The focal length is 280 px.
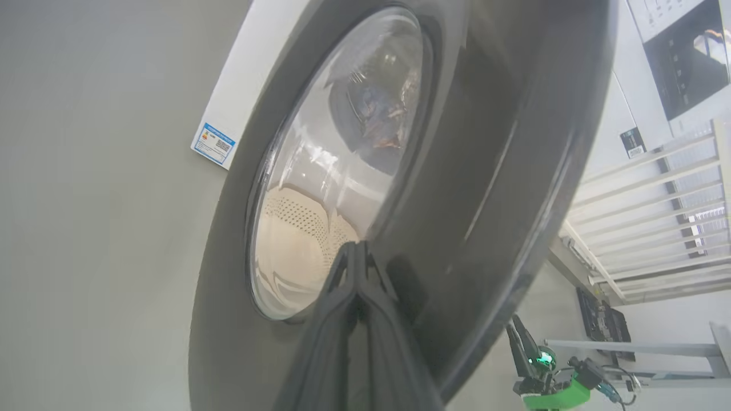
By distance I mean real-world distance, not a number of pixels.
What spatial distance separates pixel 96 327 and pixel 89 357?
0.04 m

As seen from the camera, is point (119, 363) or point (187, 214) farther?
point (187, 214)

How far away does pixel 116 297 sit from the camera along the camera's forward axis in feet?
1.50

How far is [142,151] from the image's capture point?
1.872ft

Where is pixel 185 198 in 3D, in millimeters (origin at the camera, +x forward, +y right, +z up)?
(592, -387, 2)

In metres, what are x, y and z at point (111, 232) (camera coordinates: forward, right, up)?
(0.488, -0.464, -0.058)

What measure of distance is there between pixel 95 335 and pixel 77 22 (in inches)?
25.57

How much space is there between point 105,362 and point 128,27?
70.8cm

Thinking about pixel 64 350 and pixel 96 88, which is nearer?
pixel 64 350

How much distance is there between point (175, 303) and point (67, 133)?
385mm

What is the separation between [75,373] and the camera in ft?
1.28

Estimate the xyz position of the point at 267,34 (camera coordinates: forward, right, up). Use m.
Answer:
(0.378, -0.136, 0.229)

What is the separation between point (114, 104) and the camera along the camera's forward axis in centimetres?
56.7

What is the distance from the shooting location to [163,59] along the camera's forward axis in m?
0.65

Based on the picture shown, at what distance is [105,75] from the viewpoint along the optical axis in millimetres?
569

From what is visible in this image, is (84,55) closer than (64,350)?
No

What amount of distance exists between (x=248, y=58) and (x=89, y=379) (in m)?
0.55

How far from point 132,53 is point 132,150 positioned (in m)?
0.25

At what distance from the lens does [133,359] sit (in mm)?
440

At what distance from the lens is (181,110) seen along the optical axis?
648 millimetres

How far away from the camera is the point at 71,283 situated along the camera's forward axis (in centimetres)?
42.8
